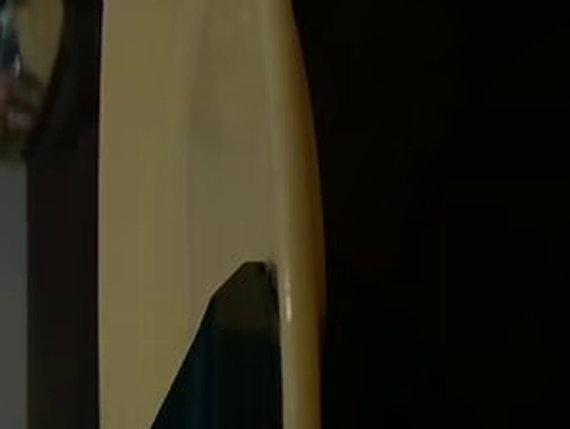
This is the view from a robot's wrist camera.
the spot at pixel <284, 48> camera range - 7.1 cm
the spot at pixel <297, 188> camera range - 7.2 cm
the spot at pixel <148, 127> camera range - 21.1 cm
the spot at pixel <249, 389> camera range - 7.4 cm
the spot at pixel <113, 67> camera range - 22.7 cm
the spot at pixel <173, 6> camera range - 18.8 cm
